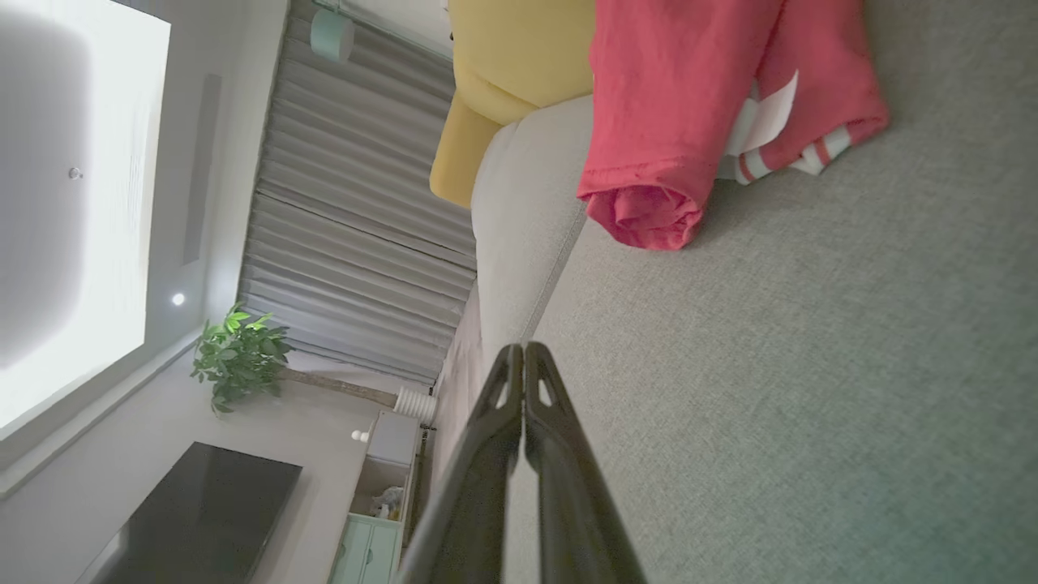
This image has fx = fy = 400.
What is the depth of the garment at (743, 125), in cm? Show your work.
True size ~ 13.4 cm
Endpoints: (594, 125), (885, 125)
Size in pixels = 885 - 594 = 291 px
Distance from the camera = focal length * true size / size in pixels = 400 * 13.4 / 291 = 18.4 cm
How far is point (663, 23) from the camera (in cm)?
18.3
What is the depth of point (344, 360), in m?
4.070
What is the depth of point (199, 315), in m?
3.632
